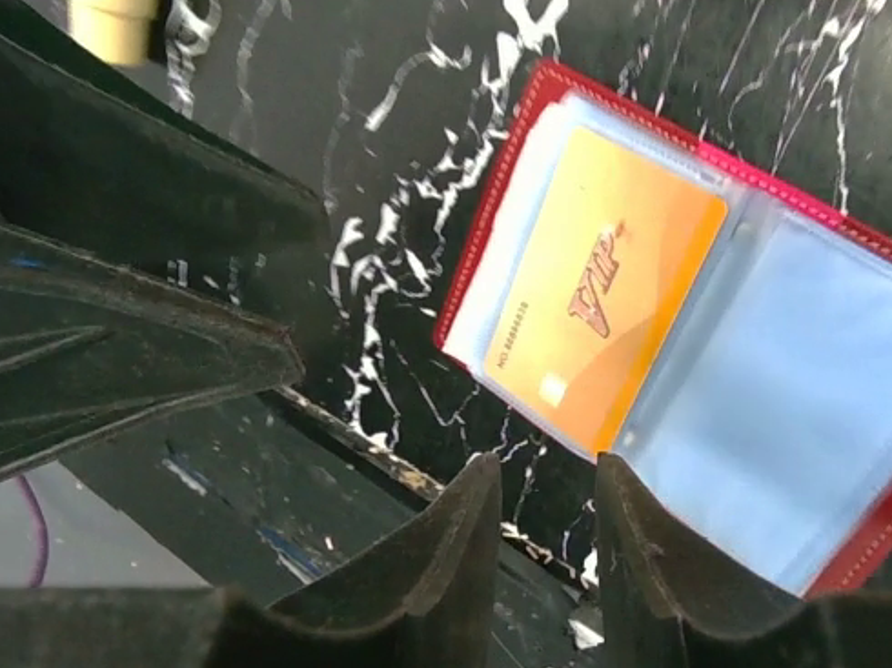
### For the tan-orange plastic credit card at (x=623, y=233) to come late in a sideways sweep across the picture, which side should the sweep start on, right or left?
left

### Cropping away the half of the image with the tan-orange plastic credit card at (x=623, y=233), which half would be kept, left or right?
left

